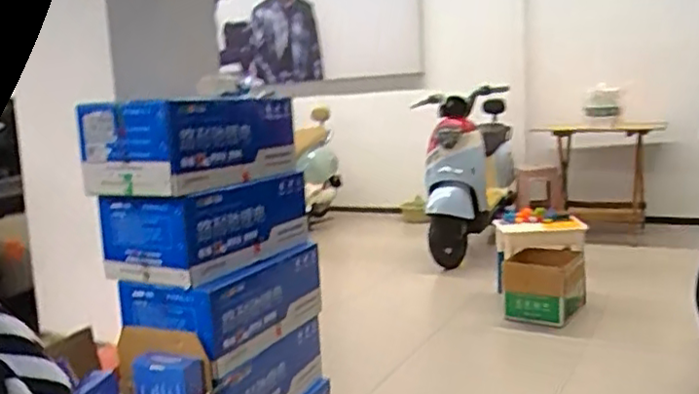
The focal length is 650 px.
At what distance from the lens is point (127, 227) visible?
1.50 metres

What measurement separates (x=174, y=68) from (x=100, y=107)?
0.30 m

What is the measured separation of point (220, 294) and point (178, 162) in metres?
0.30

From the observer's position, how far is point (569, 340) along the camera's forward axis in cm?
277.6

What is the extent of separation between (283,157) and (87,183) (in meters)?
0.47

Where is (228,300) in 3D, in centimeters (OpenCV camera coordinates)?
(-27.1, 23.2, 145.6)

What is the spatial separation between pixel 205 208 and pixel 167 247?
0.12 metres

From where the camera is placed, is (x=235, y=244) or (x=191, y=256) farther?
(x=235, y=244)

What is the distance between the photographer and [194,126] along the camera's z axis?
1.41 m

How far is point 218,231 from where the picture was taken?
149.2cm

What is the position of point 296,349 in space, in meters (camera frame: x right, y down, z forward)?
(-0.142, 0.409, 1.749)

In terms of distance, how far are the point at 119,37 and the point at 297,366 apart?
3.382ft

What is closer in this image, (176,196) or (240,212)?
(176,196)

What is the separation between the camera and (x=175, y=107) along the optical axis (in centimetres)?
135.2

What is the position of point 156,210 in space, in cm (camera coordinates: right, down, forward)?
(-42.5, 2.9, 143.4)

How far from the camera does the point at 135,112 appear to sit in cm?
137.7

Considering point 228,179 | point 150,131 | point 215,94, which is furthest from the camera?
point 215,94

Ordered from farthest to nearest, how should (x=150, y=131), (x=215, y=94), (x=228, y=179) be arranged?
(x=215, y=94) → (x=228, y=179) → (x=150, y=131)

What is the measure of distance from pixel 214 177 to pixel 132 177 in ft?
0.58

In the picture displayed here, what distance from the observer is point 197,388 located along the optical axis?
1394 millimetres

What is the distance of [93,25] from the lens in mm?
1574

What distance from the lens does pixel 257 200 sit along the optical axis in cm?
163.5
